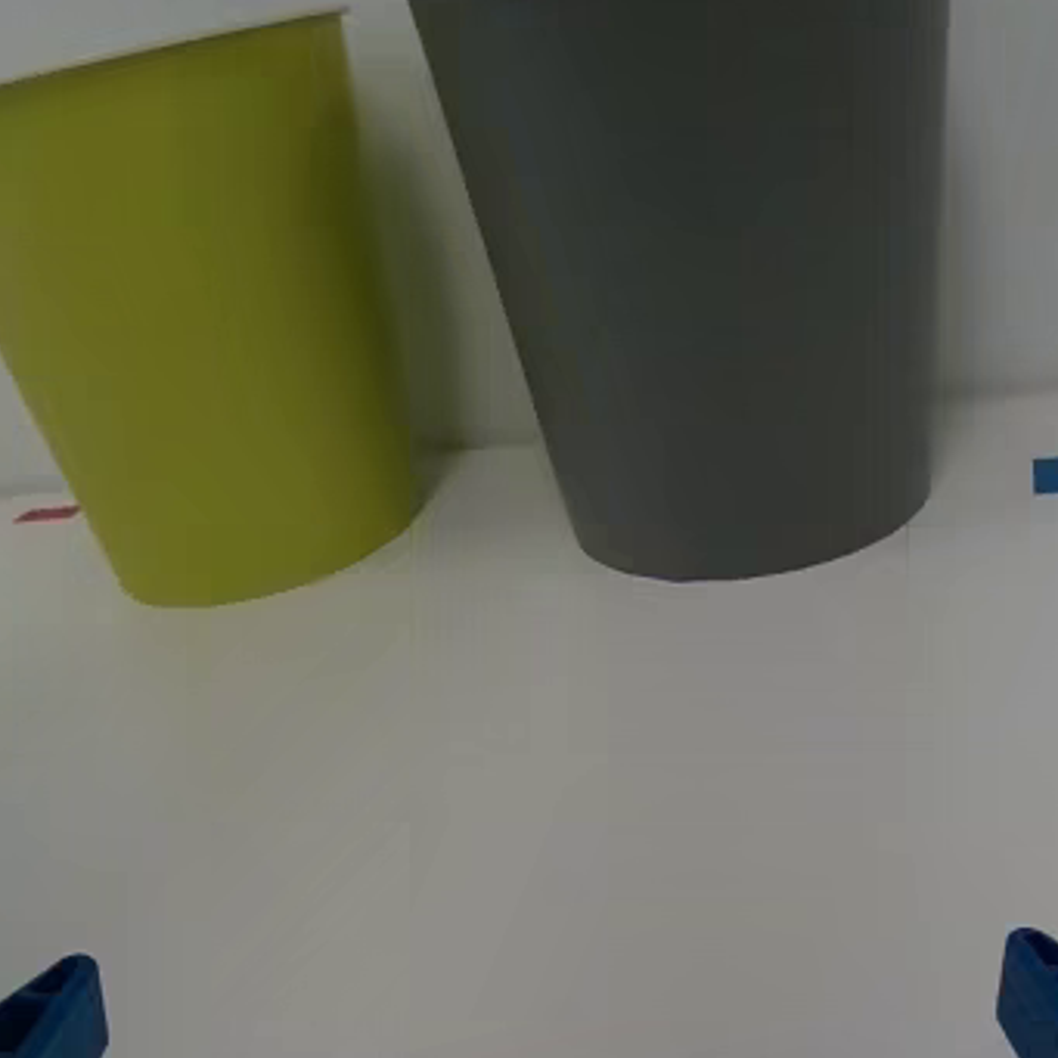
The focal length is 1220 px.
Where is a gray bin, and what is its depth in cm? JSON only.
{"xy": [718, 224], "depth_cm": 41.1}
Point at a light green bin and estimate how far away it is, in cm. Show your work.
Position in the image: (203, 330)
Opposite edges: (108, 61), (231, 603)
Size in the image = sqrt((231 - 108)**2 + (603 - 61)**2) = 556 px
True size ~ 23.0 cm
Distance = focal length * true size / size in the image = 1220 * 23.0 / 556 = 50.5 cm
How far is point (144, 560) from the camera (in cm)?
55.8
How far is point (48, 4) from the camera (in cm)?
60.8
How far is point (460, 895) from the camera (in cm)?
34.6
